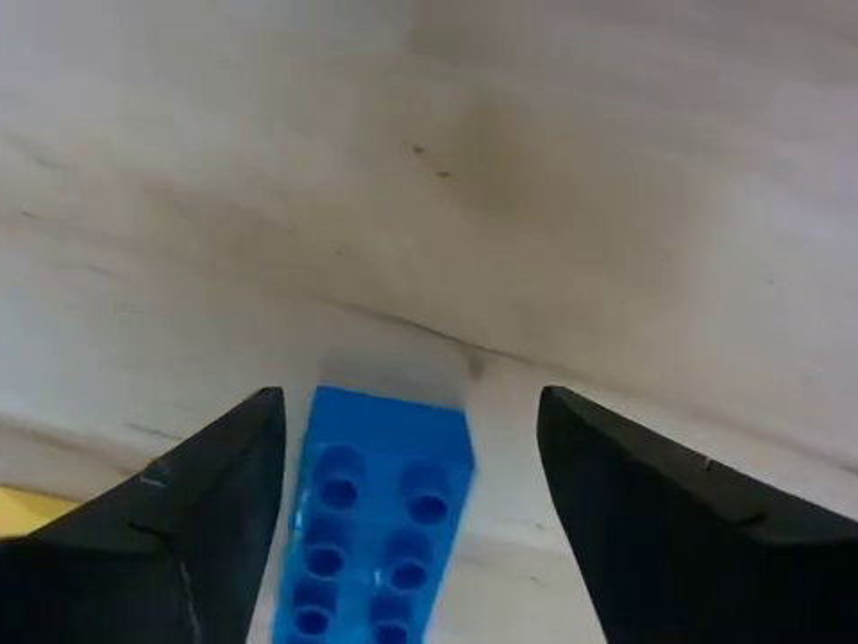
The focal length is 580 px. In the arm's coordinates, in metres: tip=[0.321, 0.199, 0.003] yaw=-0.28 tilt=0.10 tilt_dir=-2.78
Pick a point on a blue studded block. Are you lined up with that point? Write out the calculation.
Blue studded block: at (378, 510)
Going straight down, the gripper lands at: (426, 416)
Offset right in the picture ≈ -0.008 m
Offset up in the picture ≈ -0.015 m
Picture right, in the arm's axes = (cos(yaw), sin(yaw)) = (cos(-0.28), sin(-0.28)) = (0.961, -0.276)
Picture up, in the arm's axes = (-sin(yaw), cos(yaw)) = (0.276, 0.961)
Move = offset right × picture right + offset up × picture up = -0.008 × (0.961, -0.276) + (-0.015) × (0.276, 0.961) = (-0.012, -0.012) m
Goal = tip + move = (0.321, 0.199) + (-0.012, -0.012) = (0.309, 0.187) m
Distance to move = √((-0.012)² + (-0.012)²) = 0.017 m
Lined up (within 0.02 m)? 0.017 < 0.02, so yes
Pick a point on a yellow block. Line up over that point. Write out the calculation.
Yellow block: at (31, 510)
Going straight down, the gripper lands at: (426, 416)
Offset right in the picture ≈ -0.089 m
Offset up in the picture ≈ -0.034 m
Picture right, in the arm's axes = (cos(yaw), sin(yaw)) = (cos(-0.28), sin(-0.28)) = (0.961, -0.276)
Picture up, in the arm's axes = (-sin(yaw), cos(yaw)) = (0.276, 0.961)
Move = offset right × picture right + offset up × picture up = -0.089 × (0.961, -0.276) + (-0.034) × (0.276, 0.961) = (-0.095, -0.008) m
Goal = tip + move = (0.321, 0.199) + (-0.095, -0.008) = (0.226, 0.191) m
Distance to move = √((-0.095)² + (-0.008)²) = 0.095 m
Lined up already (within 0.02 m)? 0.095 ≥ 0.02, so no
